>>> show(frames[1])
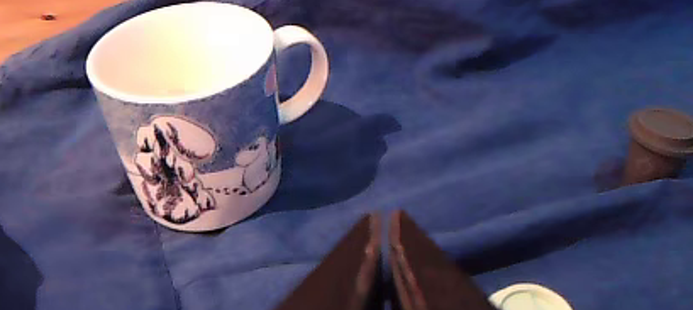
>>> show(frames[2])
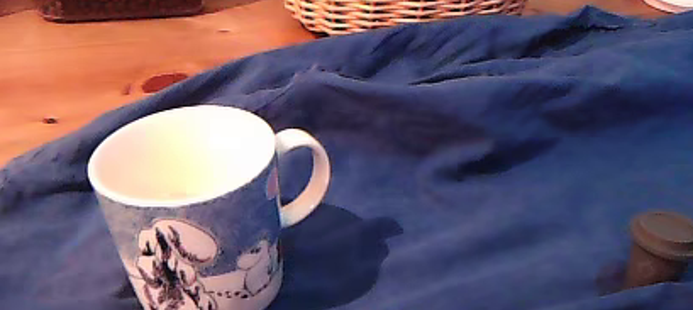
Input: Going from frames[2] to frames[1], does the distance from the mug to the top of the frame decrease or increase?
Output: decrease
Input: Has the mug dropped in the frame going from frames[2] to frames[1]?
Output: no
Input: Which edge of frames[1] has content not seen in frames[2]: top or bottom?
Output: bottom
